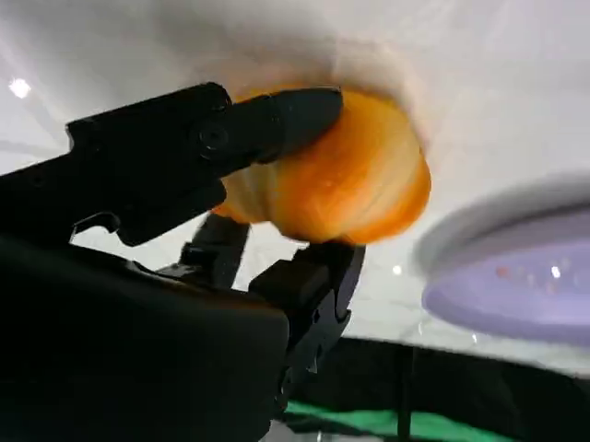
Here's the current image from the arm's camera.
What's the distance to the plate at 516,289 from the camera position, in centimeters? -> 24.8 cm
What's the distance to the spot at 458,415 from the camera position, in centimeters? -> 62.5 cm
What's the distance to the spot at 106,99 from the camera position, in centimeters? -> 16.0 cm
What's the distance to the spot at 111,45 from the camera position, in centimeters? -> 13.5 cm
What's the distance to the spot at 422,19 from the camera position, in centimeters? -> 11.1 cm
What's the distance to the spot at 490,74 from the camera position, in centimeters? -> 12.2 cm
